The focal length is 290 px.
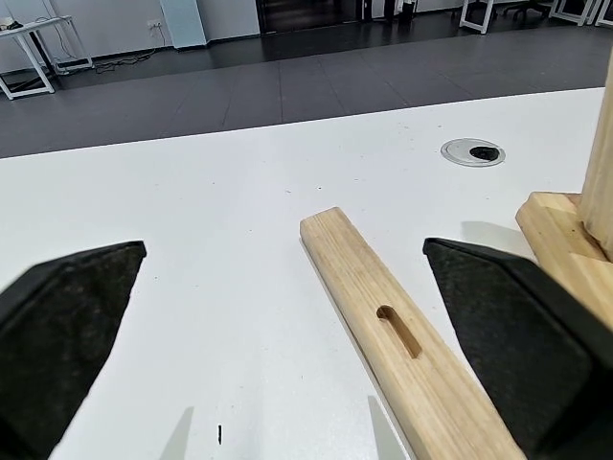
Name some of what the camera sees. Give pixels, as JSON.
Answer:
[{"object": "round cable grommet", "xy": [472, 151]}]

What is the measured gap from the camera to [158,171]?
37.6 cm

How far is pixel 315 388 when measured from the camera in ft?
0.53

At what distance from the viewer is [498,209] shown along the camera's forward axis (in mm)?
257

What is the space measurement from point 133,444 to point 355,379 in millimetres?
123

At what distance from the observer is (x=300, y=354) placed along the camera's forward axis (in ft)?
0.59

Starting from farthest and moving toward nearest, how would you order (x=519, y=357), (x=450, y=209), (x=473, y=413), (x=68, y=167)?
(x=68, y=167) > (x=450, y=209) > (x=473, y=413) > (x=519, y=357)

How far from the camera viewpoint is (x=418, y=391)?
138 mm

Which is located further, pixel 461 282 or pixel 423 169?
pixel 423 169

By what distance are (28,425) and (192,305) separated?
6.51 inches

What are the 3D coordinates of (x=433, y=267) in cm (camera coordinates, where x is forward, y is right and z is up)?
(9.4, 4.2, -0.8)

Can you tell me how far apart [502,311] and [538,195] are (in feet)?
0.68

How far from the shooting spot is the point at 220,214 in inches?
11.89

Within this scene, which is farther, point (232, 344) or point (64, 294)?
point (232, 344)

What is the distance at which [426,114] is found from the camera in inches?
15.87

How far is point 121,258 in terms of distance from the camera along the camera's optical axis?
0.09 metres

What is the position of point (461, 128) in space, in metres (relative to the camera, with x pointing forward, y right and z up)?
(0.366, 0.199, 0.142)

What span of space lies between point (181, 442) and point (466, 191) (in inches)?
11.75
